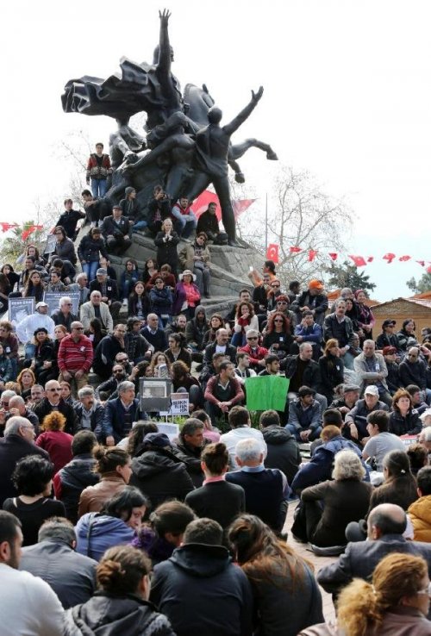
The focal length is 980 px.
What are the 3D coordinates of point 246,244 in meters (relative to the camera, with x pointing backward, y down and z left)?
(-25.59, -1.92, -0.80)

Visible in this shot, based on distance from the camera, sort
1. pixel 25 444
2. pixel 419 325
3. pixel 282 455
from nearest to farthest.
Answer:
pixel 25 444 < pixel 282 455 < pixel 419 325

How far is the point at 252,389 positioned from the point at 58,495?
616 cm

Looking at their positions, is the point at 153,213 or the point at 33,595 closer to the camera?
the point at 33,595

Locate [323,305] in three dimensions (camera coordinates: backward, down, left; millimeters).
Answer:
(-18766, -239, -2071)

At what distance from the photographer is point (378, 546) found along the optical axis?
5406 mm

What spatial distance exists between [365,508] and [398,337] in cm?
1098

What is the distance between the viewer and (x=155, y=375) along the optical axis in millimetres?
14250

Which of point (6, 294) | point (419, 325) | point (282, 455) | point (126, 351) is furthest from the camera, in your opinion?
point (419, 325)

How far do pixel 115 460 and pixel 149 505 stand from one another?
44 cm

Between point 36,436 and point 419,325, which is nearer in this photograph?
point 36,436

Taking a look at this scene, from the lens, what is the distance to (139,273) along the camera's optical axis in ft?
68.9

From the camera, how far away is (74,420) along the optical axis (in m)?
12.1

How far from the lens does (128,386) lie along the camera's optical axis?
11.8m

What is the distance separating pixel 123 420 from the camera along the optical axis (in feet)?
39.6

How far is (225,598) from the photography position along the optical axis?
5020 millimetres

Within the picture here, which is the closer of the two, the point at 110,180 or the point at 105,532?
the point at 105,532

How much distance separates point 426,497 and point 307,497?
2124mm

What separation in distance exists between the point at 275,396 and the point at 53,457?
4954 millimetres

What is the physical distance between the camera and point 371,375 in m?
15.1

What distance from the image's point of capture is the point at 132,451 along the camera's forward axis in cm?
847

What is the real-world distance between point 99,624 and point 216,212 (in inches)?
850

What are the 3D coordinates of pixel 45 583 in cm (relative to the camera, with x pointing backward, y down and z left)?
(-442, 120, 77)
